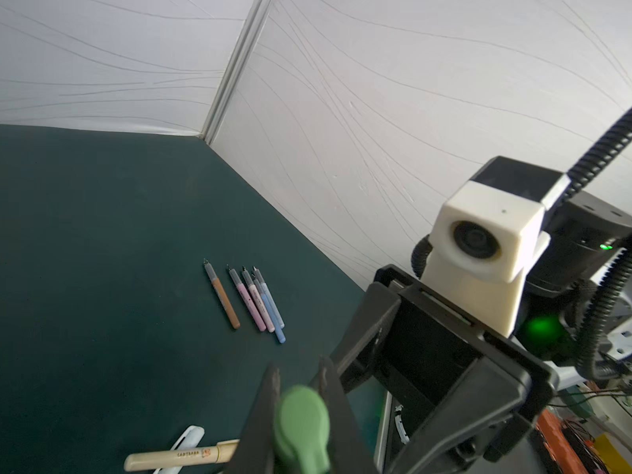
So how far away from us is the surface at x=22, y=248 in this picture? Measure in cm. 27.7 cm
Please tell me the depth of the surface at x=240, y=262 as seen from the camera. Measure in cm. 48.4 cm
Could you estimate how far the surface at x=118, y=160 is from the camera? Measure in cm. 47.0 cm
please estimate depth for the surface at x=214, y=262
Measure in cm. 44.3 cm
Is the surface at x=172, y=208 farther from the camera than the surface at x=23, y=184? yes
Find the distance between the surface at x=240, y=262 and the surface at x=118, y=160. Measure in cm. 29.5 cm
